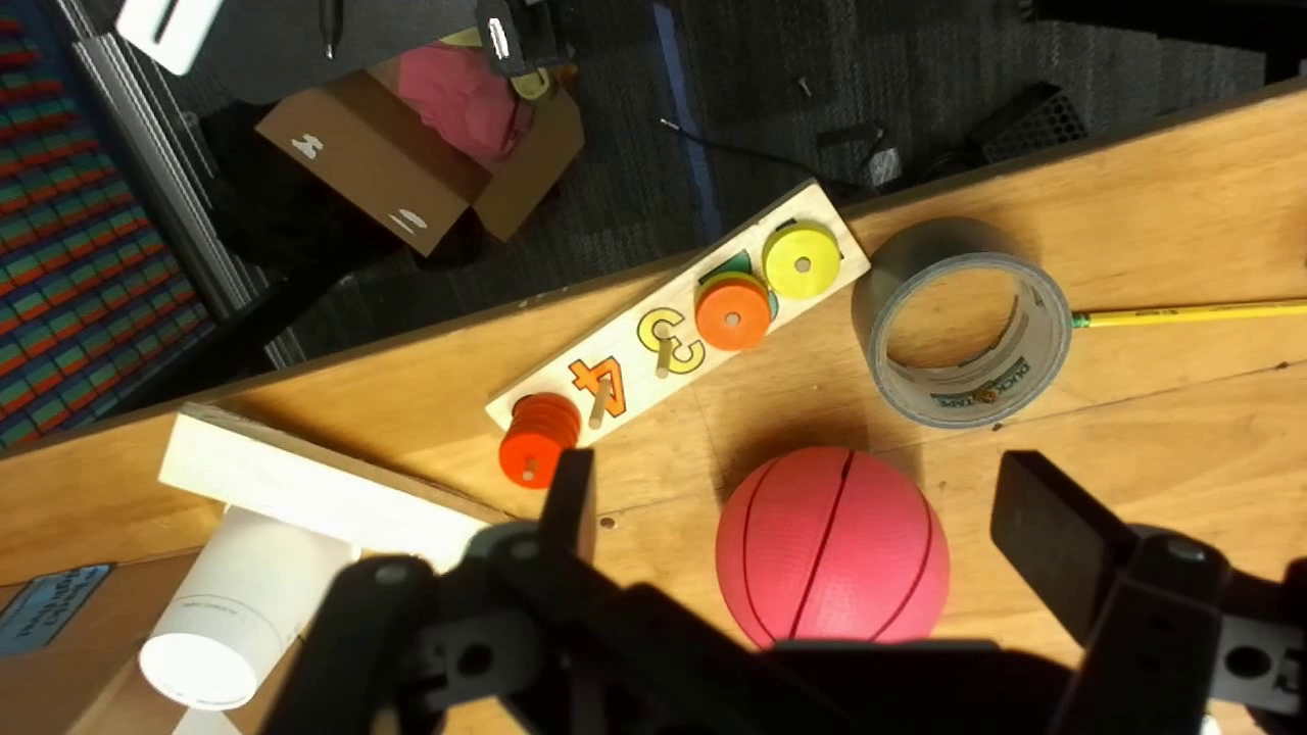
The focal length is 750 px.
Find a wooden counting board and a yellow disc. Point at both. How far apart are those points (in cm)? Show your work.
Wooden counting board: at (737, 294), depth ≈ 35.4 cm
Yellow disc: at (801, 253), depth ≈ 35.4 cm
Offset in the image plane ≈ 3.6 cm
Depth offset = 35.4 - 35.4 = 0.0 cm
Total distance = sqrt(offset in the image plane^2 + depth offset^2) = sqrt(3.6^2 + 0.0^2) = 3.6 cm
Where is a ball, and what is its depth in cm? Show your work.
Pixel: (832, 549)
Opposite edges: (716, 550), (945, 541)
Apparent span = sqrt((945 - 716)^2 + (550 - 541)^2) = 229 px
Actual span ≈ 11.2 cm
Distance = focal length * actual span / apparent span = 750 * 11.2 / 229 = 36.7 cm
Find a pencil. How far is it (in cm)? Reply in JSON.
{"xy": [1250, 309], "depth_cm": 37.4}
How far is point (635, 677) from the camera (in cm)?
8.4
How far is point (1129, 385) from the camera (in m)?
0.405
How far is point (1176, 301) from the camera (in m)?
0.381
